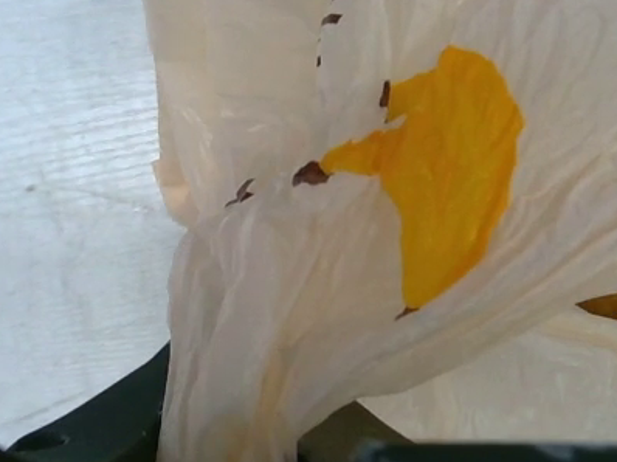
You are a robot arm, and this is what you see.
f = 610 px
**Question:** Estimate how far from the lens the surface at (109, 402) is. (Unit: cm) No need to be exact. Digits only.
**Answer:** 9

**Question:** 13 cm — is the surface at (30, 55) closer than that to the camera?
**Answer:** no

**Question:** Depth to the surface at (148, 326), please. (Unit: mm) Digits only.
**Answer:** 264

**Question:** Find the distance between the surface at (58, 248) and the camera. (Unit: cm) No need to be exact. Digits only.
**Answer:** 26

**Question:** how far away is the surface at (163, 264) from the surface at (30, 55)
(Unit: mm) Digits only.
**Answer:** 104

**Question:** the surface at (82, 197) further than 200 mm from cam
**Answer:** yes

